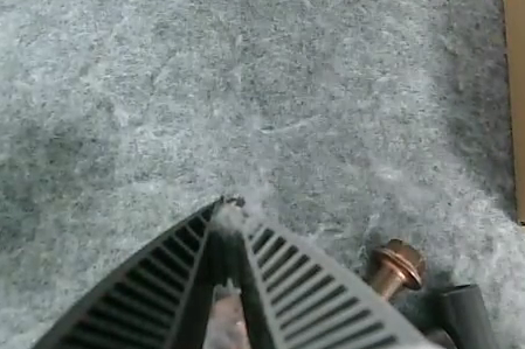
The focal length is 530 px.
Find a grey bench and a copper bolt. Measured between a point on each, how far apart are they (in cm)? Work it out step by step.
Grey bench: at (121, 33), depth ≈ 20.3 cm
Copper bolt: at (396, 266), depth ≈ 18.1 cm
Gap in the image plane ≈ 13.1 cm
Depth gap = 20.3 − 18.1 = 2.2 cm
Straight-line distance = √(gap in the image plane² + depth gap²) = √(13.1² + 2.2²) = 13.3 cm
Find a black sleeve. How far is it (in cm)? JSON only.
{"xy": [470, 330], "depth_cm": 17.7}
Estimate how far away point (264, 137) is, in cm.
20.0
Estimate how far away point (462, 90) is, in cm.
22.8
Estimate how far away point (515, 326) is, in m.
0.195
